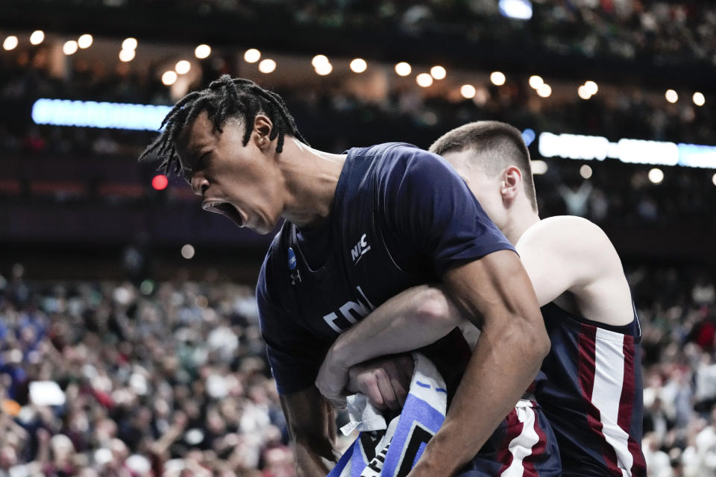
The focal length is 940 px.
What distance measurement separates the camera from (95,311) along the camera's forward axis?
16.2 meters

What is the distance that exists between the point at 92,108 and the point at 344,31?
25.2 feet

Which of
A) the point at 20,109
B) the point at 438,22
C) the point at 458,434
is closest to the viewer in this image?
the point at 458,434

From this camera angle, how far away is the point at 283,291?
9.53 feet

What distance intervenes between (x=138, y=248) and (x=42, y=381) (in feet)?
29.7

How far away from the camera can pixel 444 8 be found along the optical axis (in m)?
28.2

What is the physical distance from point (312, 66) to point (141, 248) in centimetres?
1086

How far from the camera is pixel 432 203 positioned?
2.39 metres

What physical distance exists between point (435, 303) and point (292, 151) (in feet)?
2.12

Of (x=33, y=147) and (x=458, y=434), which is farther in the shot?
(x=33, y=147)

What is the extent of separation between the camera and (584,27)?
98.5 feet

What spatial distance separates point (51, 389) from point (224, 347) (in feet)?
12.6

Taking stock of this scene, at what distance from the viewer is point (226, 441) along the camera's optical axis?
484 inches

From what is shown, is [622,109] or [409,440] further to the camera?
[622,109]

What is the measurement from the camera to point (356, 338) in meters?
2.64

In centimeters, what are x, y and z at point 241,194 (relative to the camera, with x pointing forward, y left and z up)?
(262, 33, 12)

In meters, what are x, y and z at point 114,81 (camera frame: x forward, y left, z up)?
(24.81, 6.44, 4.15)

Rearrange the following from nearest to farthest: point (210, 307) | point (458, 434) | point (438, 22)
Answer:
point (458, 434) → point (210, 307) → point (438, 22)

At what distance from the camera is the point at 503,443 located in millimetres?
2557

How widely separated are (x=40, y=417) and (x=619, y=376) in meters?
10.1

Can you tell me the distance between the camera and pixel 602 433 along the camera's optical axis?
285 centimetres

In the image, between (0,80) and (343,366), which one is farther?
(0,80)

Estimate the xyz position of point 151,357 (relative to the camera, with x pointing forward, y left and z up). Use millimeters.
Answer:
(14930, 3283, -1894)
